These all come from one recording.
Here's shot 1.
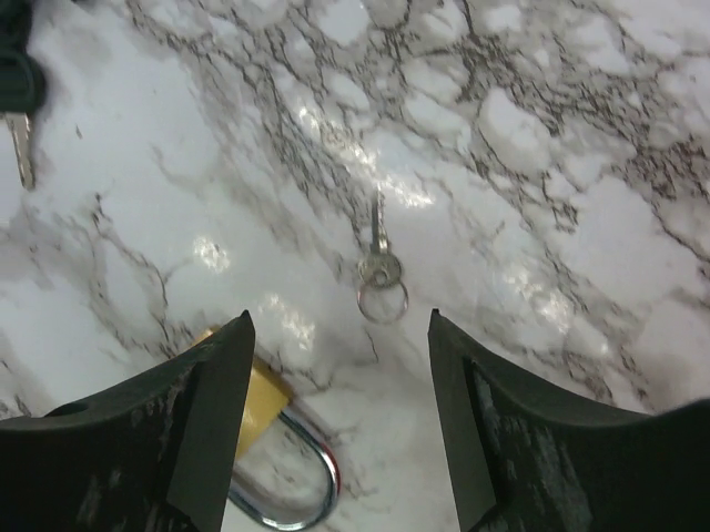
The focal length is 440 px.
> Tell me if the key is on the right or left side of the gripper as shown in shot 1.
Left
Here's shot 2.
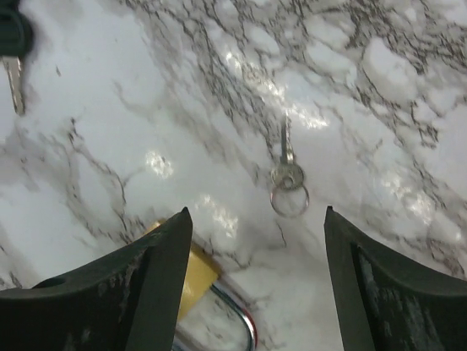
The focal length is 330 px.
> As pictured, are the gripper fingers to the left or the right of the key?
Right
